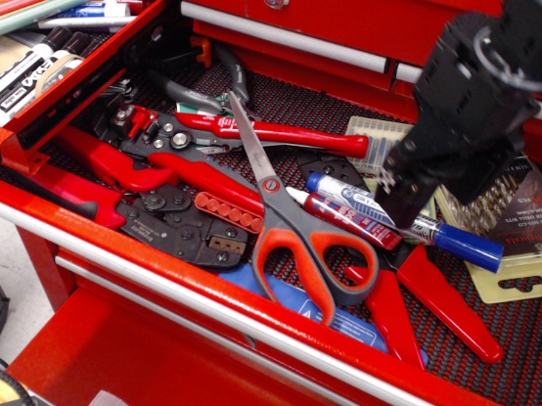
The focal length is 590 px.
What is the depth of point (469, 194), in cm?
35.6
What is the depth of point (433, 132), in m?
0.294
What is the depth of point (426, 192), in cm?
29.7
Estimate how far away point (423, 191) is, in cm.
29.5
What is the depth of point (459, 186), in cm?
36.1
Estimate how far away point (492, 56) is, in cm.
26.6
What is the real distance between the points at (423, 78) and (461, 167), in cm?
7.6
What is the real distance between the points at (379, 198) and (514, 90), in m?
0.102
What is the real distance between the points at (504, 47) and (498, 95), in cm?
2.1
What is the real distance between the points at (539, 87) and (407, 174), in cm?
7.3
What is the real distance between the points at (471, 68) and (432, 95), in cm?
2.9
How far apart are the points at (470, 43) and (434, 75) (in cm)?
2.8
